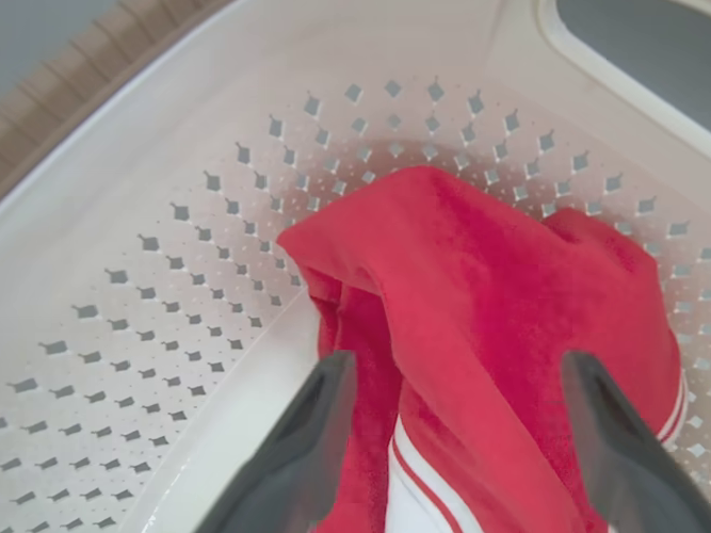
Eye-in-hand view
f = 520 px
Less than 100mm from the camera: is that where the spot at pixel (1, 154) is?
no
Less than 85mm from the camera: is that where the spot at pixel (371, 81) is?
no
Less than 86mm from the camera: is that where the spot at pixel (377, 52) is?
no
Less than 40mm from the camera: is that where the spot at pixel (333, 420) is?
no
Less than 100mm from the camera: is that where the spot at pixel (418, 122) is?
no
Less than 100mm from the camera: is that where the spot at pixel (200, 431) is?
no
